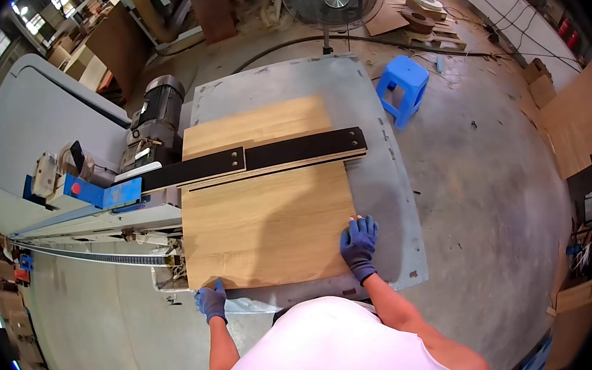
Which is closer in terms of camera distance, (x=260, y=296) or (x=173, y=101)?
(x=260, y=296)

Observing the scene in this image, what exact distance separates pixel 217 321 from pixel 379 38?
2475 millimetres

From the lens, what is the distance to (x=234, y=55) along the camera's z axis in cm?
189.0

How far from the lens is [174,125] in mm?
896

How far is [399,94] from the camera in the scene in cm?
168.3

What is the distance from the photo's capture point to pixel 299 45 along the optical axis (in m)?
1.779

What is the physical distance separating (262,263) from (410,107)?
1400 millimetres

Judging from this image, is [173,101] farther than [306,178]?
Yes

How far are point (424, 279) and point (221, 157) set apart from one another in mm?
760

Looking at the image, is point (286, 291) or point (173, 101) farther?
point (173, 101)

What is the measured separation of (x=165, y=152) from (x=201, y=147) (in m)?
0.164

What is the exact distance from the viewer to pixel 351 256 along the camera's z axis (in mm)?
568

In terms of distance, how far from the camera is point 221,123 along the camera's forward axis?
0.779m

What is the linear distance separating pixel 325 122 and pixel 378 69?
143.5 cm

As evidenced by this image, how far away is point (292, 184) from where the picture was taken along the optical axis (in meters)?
0.687

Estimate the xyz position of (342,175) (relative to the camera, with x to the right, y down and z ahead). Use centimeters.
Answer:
(14.7, -3.1, 68.2)

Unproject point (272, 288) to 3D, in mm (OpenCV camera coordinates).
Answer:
(-71, 319, 612)

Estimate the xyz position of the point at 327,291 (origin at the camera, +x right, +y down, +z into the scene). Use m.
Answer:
(0.098, 0.326, 0.605)

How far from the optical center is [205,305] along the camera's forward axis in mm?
517

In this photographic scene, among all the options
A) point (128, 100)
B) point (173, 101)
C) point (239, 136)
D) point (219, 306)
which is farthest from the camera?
point (128, 100)

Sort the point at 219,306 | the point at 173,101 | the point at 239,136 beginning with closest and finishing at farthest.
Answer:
1. the point at 219,306
2. the point at 239,136
3. the point at 173,101

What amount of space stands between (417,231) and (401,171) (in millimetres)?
210

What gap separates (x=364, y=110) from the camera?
0.756 meters
